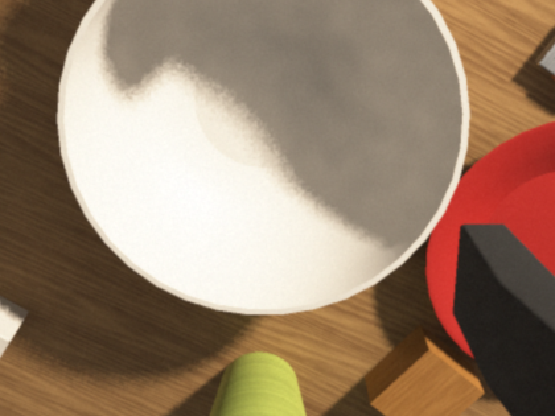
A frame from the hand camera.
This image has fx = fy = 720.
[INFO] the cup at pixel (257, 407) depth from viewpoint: 377 millimetres
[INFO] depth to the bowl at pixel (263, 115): 379 millimetres
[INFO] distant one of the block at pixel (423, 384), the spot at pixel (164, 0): the block at pixel (423, 384)
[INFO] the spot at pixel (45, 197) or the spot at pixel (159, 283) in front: the spot at pixel (159, 283)
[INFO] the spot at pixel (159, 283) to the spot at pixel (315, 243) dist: 85 millimetres
